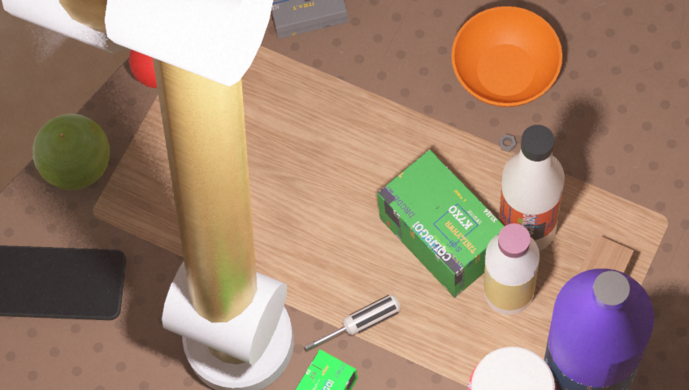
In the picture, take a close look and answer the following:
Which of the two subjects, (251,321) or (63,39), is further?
(63,39)

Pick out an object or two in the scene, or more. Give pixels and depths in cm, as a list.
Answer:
- nut [509, 139]: 178.2 cm

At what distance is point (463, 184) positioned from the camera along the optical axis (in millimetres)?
1688

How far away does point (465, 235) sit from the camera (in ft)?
5.47

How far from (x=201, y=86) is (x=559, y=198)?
0.52 meters

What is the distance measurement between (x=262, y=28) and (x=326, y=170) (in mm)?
579

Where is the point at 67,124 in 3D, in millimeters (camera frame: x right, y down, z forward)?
(-289, -73, 1745)

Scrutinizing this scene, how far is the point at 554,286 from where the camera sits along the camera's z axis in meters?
1.72

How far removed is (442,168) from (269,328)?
0.810 feet

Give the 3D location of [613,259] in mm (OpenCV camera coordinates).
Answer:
(272, 65, 1696)

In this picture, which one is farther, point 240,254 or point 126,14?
point 240,254

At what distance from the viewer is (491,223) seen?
65.82 inches

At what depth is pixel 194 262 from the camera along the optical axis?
4.838 feet

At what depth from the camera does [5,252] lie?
5.795ft

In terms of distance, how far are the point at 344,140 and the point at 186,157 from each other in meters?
0.50

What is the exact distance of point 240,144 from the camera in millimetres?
1329

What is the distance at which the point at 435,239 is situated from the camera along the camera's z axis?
166.9cm
